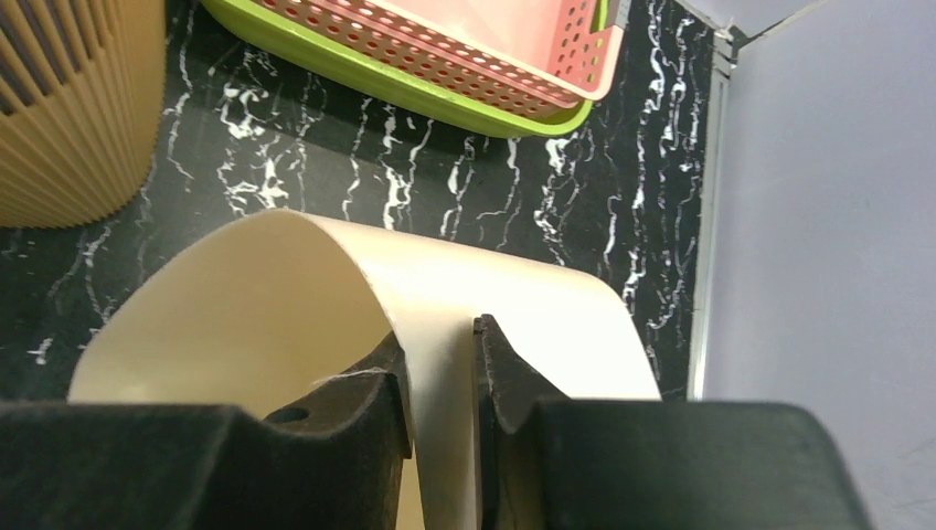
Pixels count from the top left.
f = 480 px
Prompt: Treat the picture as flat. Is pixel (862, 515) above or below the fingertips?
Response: below

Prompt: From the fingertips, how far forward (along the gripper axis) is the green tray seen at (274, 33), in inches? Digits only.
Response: 10.0

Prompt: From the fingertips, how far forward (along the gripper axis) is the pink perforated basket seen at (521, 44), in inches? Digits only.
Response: 13.9

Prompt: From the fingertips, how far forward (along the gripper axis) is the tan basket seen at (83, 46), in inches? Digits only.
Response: 2.9

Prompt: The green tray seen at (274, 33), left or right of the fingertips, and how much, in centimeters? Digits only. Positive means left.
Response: +12.3

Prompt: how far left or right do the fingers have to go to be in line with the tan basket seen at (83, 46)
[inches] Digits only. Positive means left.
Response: +4.6

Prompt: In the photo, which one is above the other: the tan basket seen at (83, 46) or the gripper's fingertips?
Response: the tan basket seen at (83, 46)

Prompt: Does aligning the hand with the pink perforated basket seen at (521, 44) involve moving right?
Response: yes

